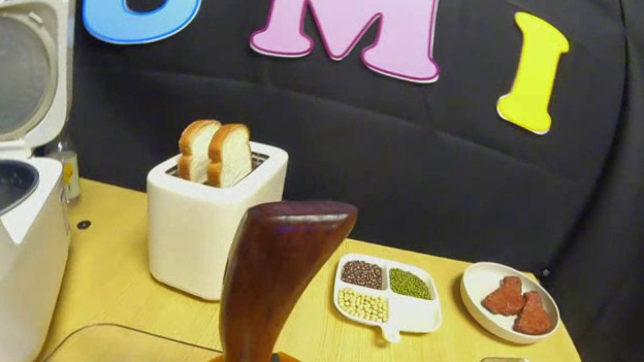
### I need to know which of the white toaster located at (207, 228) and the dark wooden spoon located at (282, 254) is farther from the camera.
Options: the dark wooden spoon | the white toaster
the white toaster

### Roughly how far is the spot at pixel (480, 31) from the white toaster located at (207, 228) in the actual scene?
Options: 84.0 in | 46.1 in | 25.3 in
25.3 in

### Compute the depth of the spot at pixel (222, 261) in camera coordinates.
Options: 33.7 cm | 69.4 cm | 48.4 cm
33.7 cm

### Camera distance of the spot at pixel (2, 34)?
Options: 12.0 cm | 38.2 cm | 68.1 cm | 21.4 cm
21.4 cm

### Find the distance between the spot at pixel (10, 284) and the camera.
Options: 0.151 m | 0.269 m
0.151 m

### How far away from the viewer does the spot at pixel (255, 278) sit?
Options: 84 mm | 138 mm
84 mm

